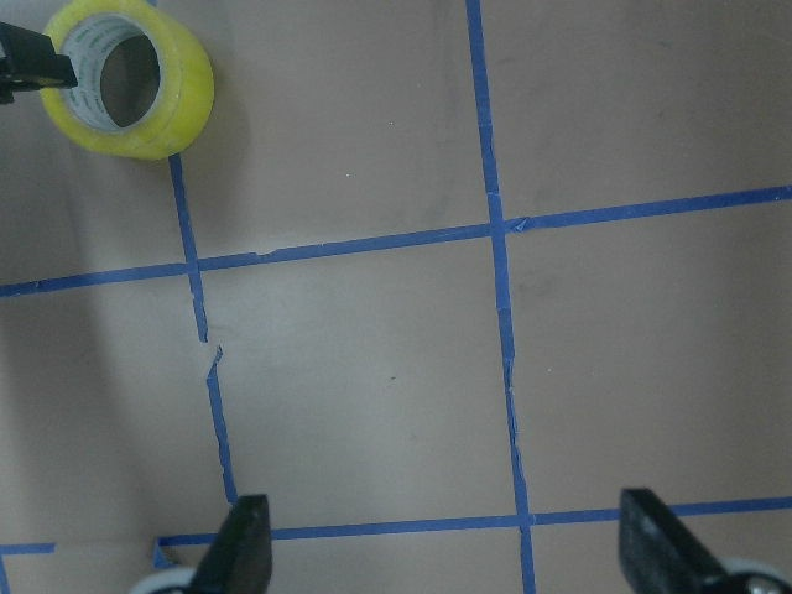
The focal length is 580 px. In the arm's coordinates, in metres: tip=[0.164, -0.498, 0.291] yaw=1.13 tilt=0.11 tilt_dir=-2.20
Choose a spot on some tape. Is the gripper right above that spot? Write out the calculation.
Tape: pixel (136, 87)
Where the gripper would land: (456, 335)
Error right in the image ≈ -0.248 m
Error up in the image ≈ 0.202 m
Image right, in the arm's axes = (cos(yaw), sin(yaw)) = (cos(1.13), sin(1.13)) = (0.427, 0.904)
Image up, in the arm's axes = (-sin(yaw), cos(yaw)) = (-0.904, 0.427)
Move = error right * image right + error up * image up = -0.248 * (0.427, 0.904) + 0.202 * (-0.904, 0.427) = (-0.289, -0.138) m
Goal = tip + move = (0.164, -0.498) + (-0.289, -0.138) = (-0.125, -0.636) m
Length of the move = sqrt((-0.289)^2 + (-0.138)^2) = 0.320 m
Lined up (within 0.02 m)? 0.320 >= 0.02, so no
